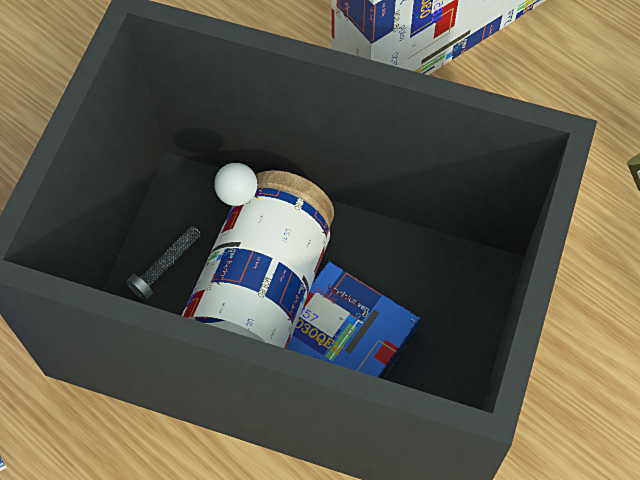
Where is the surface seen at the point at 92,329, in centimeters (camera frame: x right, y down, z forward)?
(-12.6, 5.0, 60.8)

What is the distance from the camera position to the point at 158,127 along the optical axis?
78.3 cm

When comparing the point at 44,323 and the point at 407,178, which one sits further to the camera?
the point at 407,178

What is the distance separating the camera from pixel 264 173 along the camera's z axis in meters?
0.731

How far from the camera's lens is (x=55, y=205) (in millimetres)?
643

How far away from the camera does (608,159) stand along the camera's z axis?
81.2 centimetres

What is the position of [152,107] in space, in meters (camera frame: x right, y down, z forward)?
(-0.116, -0.092, 0.759)

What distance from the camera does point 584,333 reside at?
0.752 m

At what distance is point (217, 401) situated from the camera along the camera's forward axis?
0.656m

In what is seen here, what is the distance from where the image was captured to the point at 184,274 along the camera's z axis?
0.772 m

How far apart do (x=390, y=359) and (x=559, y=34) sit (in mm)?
314

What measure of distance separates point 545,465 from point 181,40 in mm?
358

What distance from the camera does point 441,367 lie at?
74.0cm

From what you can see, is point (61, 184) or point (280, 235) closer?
point (61, 184)

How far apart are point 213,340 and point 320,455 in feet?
0.506

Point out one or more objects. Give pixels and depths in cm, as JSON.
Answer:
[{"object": "box", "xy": [352, 324], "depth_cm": 72.7}, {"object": "bolt", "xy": [162, 264], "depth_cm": 76.2}]

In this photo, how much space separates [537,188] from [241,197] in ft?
0.615
